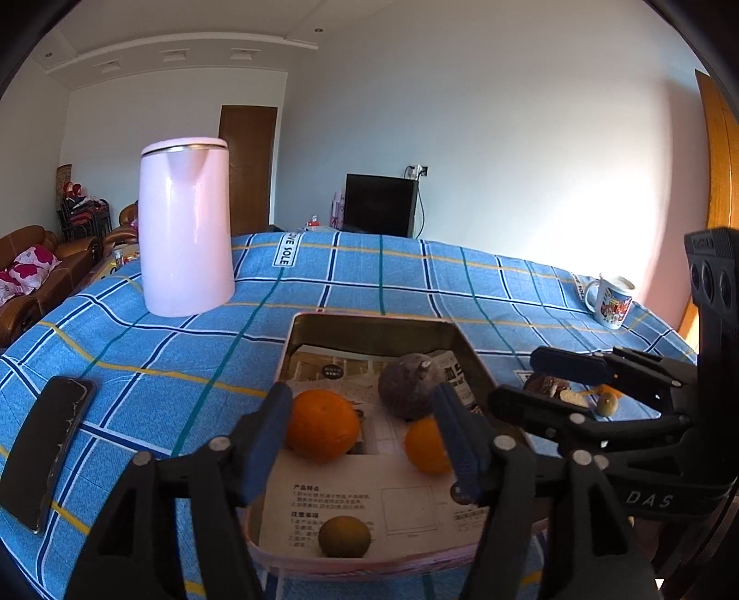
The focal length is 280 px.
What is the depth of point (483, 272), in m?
0.479
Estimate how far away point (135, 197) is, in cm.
261.2
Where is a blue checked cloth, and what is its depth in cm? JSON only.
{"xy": [175, 384], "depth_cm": 19.4}
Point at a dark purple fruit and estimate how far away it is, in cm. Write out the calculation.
Pixel: (406, 382)
Endpoints: (396, 417), (422, 354)
Span in pixels = √((422 - 396)² + (417 - 354)²) = 68 px
True span ≈ 4.9 cm
Distance = focal length × true span / span in pixels = 280 × 4.9 / 68 = 20.2 cm
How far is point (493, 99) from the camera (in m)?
1.087
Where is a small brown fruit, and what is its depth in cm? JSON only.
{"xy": [345, 536], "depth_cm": 10.0}
